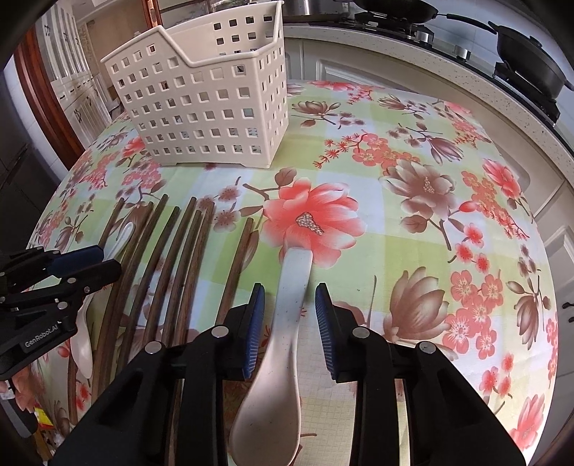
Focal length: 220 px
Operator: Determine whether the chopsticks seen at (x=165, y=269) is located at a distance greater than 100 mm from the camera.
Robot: yes
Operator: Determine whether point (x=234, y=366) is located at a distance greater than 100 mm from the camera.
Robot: no
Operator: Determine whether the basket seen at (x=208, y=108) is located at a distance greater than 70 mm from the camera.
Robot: yes
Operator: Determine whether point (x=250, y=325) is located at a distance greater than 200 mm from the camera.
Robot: no
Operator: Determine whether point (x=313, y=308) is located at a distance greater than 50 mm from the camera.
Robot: yes
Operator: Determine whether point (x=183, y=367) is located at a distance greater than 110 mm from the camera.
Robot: no
